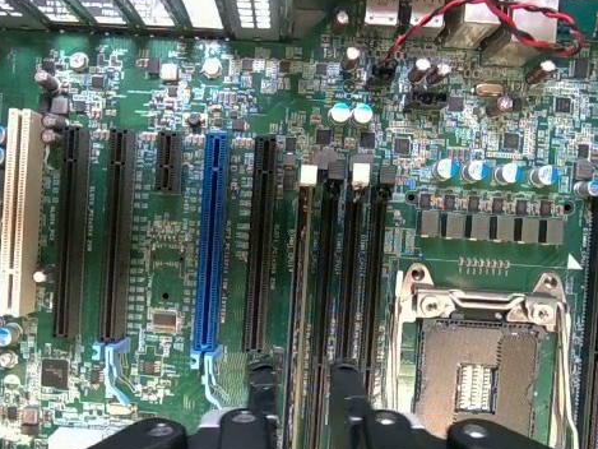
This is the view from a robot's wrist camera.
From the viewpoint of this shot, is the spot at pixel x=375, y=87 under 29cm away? yes
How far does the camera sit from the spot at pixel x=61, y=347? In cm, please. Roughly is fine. 21
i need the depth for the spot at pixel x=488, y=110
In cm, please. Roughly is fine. 22
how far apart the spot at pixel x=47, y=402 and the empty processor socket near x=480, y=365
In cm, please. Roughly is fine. 19
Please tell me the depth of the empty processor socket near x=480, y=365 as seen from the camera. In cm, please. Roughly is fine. 22
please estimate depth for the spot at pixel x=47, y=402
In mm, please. 212
